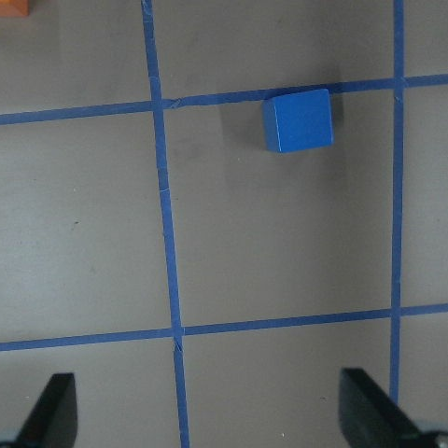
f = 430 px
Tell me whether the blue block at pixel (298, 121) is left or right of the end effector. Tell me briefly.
Horizontally, the blue block at pixel (298, 121) is offset from the gripper to the right.
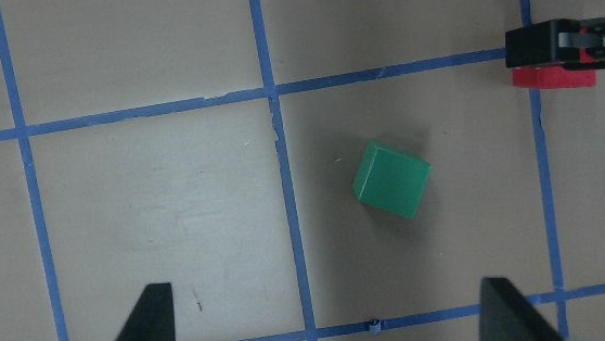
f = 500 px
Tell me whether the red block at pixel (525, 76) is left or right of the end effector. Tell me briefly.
Horizontally, the red block at pixel (525, 76) is offset from the gripper to the right.
